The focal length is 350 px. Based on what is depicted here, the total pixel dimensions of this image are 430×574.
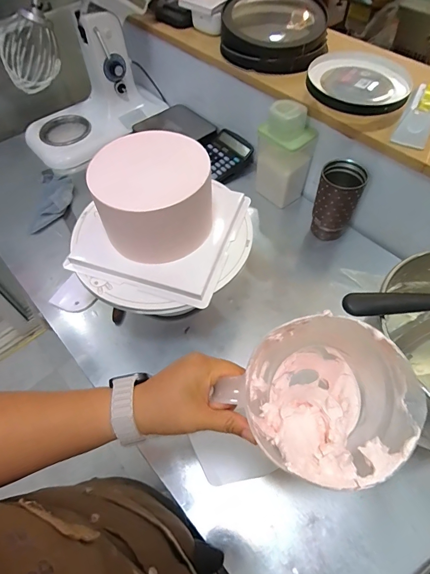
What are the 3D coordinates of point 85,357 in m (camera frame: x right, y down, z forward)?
(-0.232, 0.126, 0.630)

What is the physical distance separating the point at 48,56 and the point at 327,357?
85.6 cm

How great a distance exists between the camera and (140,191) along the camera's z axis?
0.45 meters

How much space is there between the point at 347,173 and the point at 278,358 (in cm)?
43.4

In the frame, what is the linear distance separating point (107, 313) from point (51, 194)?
0.36 meters

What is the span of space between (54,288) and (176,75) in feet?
2.02

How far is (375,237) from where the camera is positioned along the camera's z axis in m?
0.74

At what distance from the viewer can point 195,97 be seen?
2.996 ft

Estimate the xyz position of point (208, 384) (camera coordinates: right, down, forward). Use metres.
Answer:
(-0.006, 0.087, 0.312)

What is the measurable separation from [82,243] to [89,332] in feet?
0.59

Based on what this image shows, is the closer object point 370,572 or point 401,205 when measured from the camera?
point 370,572

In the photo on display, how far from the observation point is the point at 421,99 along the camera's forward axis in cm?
57.5

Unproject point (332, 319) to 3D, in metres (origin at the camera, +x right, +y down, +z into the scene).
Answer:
(0.108, 0.030, 0.322)

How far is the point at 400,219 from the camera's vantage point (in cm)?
68.0

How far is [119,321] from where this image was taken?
65.5 cm

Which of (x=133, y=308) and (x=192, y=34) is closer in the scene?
(x=133, y=308)

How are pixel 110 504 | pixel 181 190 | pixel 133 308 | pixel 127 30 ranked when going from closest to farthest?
1. pixel 110 504
2. pixel 181 190
3. pixel 133 308
4. pixel 127 30

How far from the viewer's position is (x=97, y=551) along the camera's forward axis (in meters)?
0.27

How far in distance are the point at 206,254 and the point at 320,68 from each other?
0.42 meters

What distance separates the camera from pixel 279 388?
400 millimetres

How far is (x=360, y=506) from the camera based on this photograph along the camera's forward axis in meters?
0.47

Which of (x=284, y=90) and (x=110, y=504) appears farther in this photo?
(x=284, y=90)

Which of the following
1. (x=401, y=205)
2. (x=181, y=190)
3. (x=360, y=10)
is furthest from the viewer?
(x=360, y=10)
